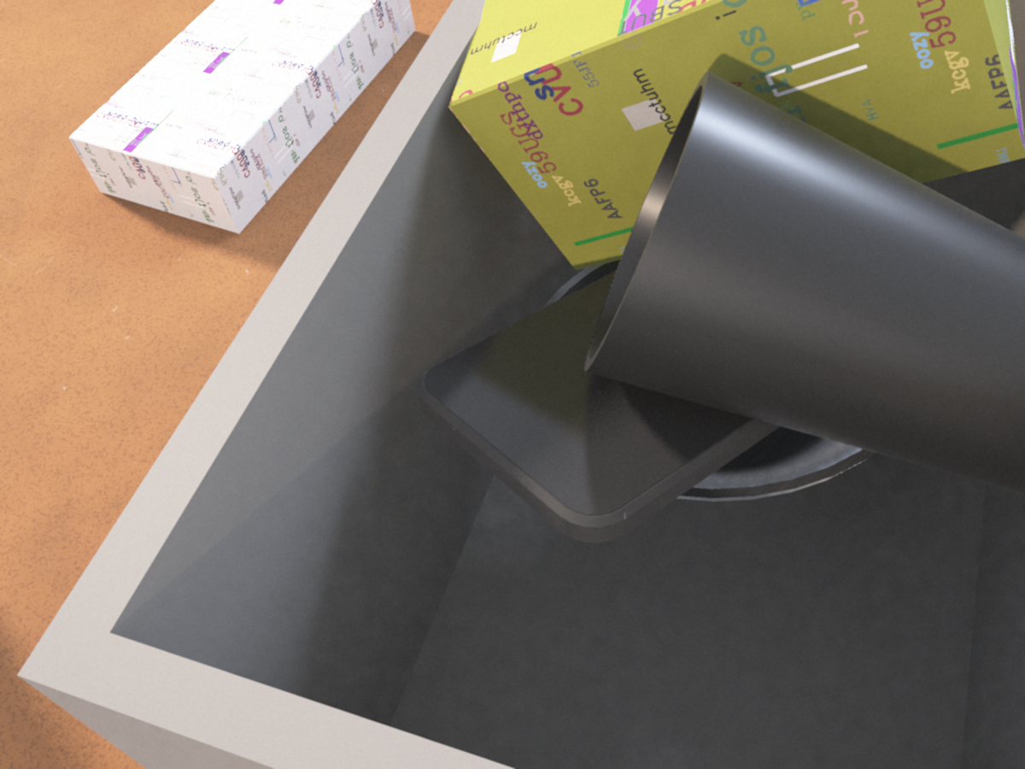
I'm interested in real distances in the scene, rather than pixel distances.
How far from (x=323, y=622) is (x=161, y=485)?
8.3 centimetres

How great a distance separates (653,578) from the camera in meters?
0.352

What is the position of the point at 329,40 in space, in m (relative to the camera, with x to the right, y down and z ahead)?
(-0.096, -0.180, 0.518)

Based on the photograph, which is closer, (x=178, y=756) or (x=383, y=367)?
(x=178, y=756)

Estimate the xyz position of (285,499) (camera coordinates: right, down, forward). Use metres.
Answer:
(-0.053, 0.027, 0.229)

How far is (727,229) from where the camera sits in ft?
0.625

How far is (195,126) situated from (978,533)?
39.3cm

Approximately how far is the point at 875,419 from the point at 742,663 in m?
0.151

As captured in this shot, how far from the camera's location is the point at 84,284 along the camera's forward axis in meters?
0.481

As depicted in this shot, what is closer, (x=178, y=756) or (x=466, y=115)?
(x=178, y=756)

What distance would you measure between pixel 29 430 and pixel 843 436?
1.161 ft

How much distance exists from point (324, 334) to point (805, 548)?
8.07 inches

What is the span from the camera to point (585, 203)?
28.3 centimetres

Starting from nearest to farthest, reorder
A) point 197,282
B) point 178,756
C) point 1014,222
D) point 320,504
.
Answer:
point 178,756
point 320,504
point 1014,222
point 197,282

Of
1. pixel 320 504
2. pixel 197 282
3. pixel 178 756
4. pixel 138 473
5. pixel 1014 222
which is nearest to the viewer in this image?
pixel 178 756

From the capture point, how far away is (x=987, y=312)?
0.644 ft

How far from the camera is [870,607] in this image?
0.337 metres

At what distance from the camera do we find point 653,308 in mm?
196

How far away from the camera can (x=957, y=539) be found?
0.349m

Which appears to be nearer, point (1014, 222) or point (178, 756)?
point (178, 756)

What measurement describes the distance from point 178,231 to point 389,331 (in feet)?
0.903

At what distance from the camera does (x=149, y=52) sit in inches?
23.53

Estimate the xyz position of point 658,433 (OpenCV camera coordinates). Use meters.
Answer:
(0.034, 0.011, 0.229)
